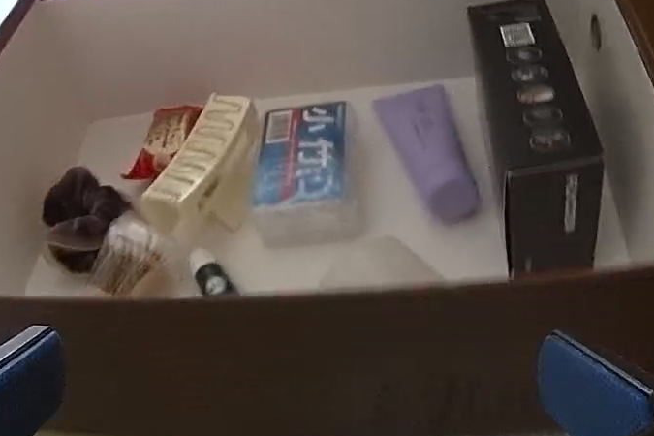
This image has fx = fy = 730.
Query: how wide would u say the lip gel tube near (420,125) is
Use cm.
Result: About 3.4cm across.
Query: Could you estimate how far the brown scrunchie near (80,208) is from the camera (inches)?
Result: Estimated at 15.8in.
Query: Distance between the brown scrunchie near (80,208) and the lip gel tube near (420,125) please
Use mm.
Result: approx 200mm
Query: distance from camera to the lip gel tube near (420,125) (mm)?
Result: Maybe 408mm.
